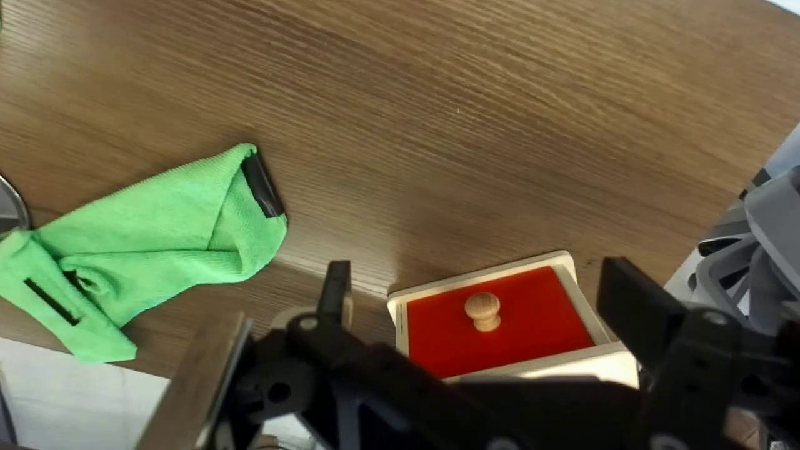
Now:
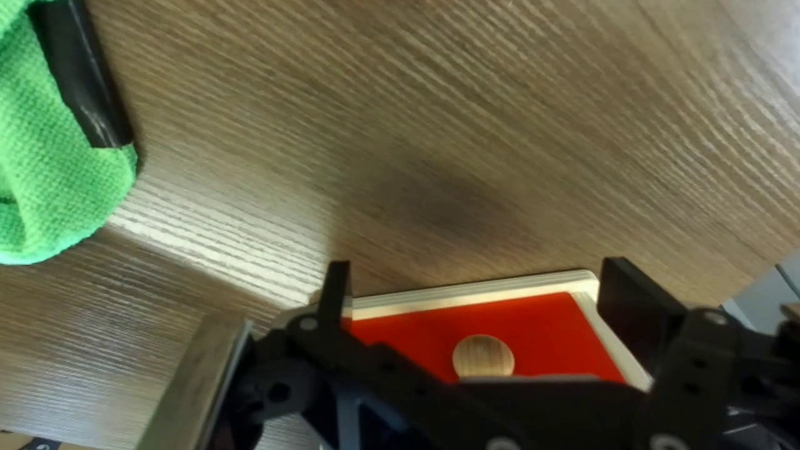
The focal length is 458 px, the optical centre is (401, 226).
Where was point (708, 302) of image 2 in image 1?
[671, 264]
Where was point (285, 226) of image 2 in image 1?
[365, 246]
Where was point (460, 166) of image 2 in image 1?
[457, 197]
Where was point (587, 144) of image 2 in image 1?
[531, 171]
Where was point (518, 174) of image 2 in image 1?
[494, 196]
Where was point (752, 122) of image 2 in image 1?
[638, 139]
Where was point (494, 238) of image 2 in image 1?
[491, 237]
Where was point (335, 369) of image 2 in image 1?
on the gripper
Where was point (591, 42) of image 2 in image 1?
[512, 117]
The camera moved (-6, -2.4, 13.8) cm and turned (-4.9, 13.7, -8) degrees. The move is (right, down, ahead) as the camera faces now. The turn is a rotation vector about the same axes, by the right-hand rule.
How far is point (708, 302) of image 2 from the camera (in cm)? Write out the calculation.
In image 1: (671, 264)
Lens distortion: small
With the camera's turn undone = (671, 264) rotated by (4.9, -13.7, 8) degrees = (534, 249)
Disparity in x = 534 - 708 = -174 px
Pixels from centre = 534 - 401 = 133 px
Depth = (focal length * move right - pixels from centre * move ahead) / disparity = (458 * (-6) - 133 * 13.8) / (-174) = (-2748 - 1835.4) / (-174) = -4583.4 / (-174) = 26.3 cm
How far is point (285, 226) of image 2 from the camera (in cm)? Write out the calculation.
In image 1: (365, 246)
Lens distortion: small
With the camera's turn undone = (365, 246) rotated by (4.9, -13.7, 8) degrees = (251, 193)
Disparity in x = 251 - 285 = -34 px
Pixels from centre = 251 - 401 = -150 px
Depth = (focal length * move right - pixels from centre * move ahead) / disparity = (458 * (-6) - (-150) * 13.8) / (-34) = (-2748 - (-2070)) / (-34) = -678 / (-34) = 19.9 cm
